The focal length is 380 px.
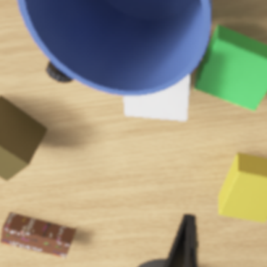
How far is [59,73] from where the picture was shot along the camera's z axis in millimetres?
281

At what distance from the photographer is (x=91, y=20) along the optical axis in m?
0.231

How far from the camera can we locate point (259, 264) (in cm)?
42.9

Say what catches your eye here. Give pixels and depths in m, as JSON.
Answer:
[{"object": "block", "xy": [236, 68], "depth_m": 0.245}, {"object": "box", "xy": [36, 235], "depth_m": 0.413}]

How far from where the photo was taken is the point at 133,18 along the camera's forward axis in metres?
0.255
